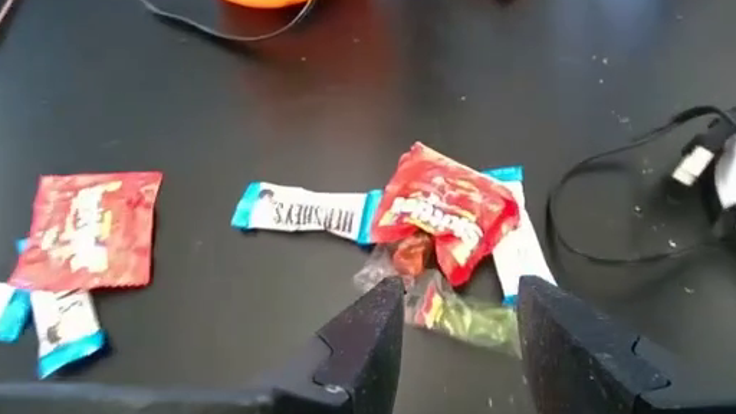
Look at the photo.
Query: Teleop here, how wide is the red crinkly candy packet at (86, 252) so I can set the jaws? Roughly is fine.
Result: 0.07 m, roughly.
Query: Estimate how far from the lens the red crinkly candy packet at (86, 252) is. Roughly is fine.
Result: 0.28 m, roughly.
